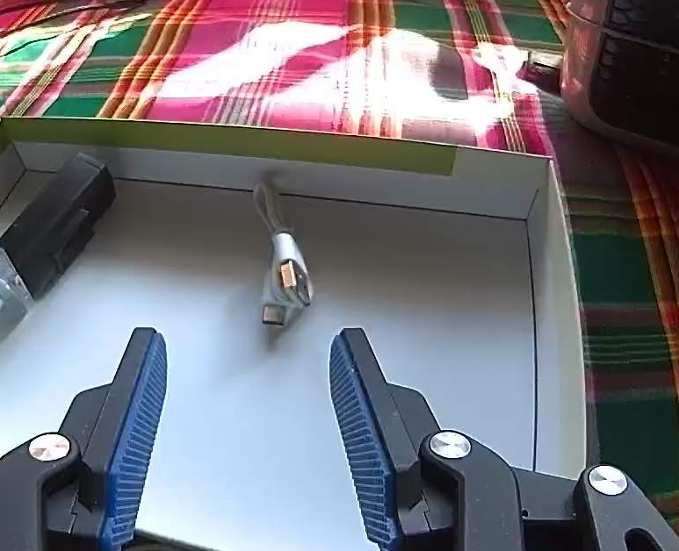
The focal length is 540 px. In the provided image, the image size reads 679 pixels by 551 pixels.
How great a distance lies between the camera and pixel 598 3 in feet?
0.639

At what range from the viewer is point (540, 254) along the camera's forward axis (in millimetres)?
193

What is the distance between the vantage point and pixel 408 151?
0.195m

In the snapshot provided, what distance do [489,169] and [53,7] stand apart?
0.366 metres

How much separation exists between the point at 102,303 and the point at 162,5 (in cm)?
24.7

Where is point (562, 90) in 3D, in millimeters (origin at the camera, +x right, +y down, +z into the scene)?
(117, -89, 249)

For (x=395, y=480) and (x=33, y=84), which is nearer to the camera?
(x=395, y=480)

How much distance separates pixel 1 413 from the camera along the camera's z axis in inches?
6.36

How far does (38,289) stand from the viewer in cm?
18.5

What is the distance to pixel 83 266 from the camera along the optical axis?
7.85 inches

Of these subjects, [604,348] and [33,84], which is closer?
[604,348]

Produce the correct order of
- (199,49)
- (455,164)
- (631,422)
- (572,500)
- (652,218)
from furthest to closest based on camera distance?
(199,49)
(652,218)
(455,164)
(631,422)
(572,500)

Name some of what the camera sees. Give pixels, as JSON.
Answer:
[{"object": "USB cable", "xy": [285, 274]}]

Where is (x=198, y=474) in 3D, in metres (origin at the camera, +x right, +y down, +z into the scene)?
(-0.042, 0.063, 0.157)

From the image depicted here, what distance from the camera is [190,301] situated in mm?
193

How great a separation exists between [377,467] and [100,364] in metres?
0.128

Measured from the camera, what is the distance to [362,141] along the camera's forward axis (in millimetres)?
195

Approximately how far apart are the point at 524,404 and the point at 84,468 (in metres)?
0.141
